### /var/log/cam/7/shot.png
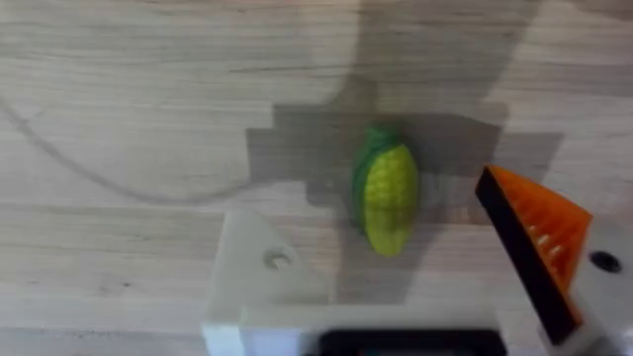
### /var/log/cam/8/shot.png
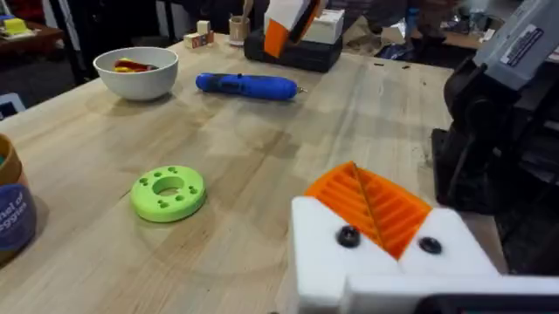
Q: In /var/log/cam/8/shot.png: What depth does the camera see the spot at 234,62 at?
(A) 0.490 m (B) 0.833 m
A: B
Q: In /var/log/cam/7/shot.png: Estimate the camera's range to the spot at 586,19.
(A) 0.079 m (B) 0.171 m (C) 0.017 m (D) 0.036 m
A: B
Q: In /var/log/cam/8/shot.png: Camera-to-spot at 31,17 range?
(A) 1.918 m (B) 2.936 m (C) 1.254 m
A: B
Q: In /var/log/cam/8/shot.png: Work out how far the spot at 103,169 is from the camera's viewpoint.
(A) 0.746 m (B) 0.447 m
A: B
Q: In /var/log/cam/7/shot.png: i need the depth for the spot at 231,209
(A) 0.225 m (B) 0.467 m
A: A
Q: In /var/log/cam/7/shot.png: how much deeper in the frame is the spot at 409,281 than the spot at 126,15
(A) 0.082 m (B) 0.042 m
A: A
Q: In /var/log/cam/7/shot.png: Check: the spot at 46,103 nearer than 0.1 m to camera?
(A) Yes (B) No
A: B
